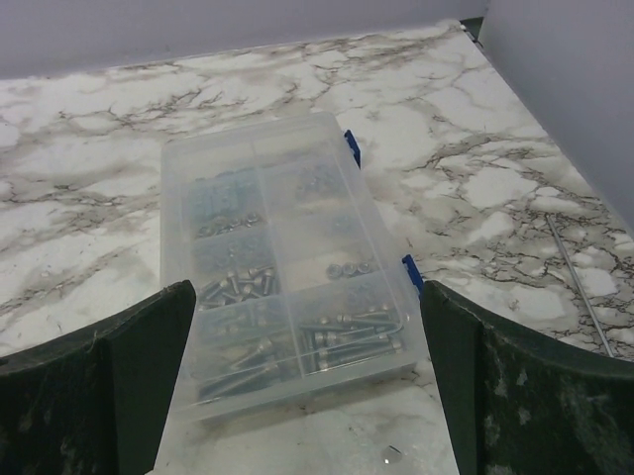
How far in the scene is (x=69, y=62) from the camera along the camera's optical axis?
18.06 inches

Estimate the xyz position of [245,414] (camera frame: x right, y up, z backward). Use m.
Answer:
(-0.041, -0.096, -0.213)

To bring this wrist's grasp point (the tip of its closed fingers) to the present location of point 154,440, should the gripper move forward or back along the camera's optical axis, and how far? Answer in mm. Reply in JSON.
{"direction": "back", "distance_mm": 35}

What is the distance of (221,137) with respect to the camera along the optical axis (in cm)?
29.3

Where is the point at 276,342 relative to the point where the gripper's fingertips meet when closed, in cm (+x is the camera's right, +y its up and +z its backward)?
(-1.9, -4.0, -7.4)

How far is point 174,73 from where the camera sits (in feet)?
1.444

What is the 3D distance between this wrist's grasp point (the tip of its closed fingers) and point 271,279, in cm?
10.6

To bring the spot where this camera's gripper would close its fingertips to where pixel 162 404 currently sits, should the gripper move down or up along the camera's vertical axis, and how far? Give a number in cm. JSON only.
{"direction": "down", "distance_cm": 3.2}

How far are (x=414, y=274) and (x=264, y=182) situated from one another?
0.129m

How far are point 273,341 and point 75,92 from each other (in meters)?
0.389

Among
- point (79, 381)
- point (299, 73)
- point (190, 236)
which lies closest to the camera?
point (79, 381)

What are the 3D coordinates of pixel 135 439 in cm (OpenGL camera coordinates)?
(-5.0, -5.4, -10.3)

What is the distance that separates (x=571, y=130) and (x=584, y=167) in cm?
4.0

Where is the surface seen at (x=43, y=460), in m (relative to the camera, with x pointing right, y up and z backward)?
(-0.051, -0.041, -0.071)

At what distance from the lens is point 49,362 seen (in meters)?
0.074

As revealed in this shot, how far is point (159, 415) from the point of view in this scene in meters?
0.119

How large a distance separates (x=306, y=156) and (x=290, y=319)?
0.405 feet

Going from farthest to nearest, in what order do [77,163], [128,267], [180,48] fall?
[180,48] → [77,163] → [128,267]

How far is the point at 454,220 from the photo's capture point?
288 mm

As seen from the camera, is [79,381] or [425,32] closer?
[79,381]

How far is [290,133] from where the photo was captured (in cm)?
29.6

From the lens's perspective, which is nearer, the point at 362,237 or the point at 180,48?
the point at 362,237

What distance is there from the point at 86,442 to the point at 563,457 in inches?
3.67

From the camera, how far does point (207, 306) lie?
24.9 centimetres

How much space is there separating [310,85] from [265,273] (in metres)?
0.243

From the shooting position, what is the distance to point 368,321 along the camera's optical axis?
0.204 metres

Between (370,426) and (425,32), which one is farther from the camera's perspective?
(425,32)
